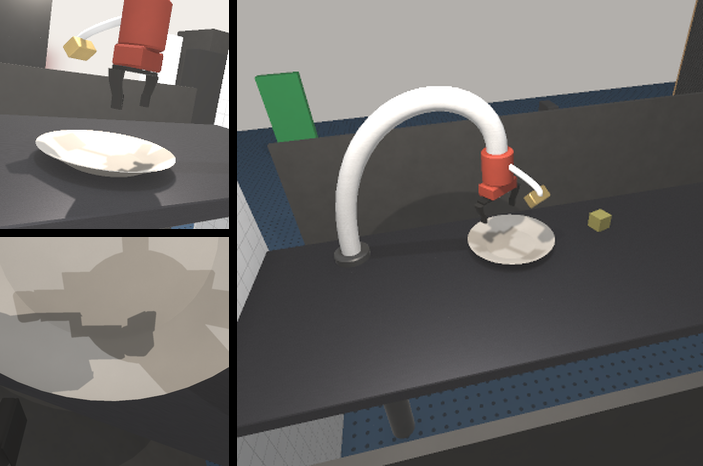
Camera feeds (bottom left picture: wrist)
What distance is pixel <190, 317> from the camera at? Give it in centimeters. 19.4
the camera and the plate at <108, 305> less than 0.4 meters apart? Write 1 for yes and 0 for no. 1
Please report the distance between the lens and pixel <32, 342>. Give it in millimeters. 204
